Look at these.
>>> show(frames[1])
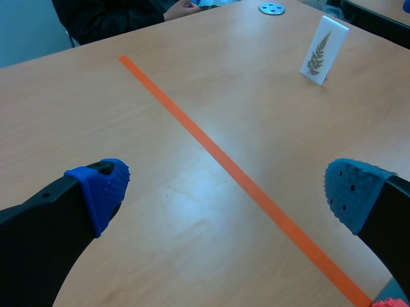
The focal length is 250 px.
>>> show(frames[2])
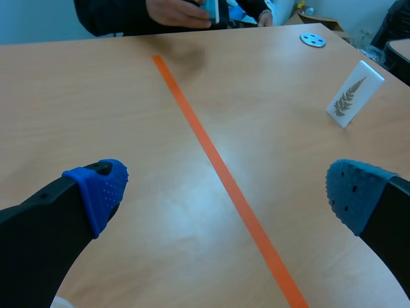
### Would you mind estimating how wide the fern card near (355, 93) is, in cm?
The true width of the fern card near (355, 93) is 5.4 cm.

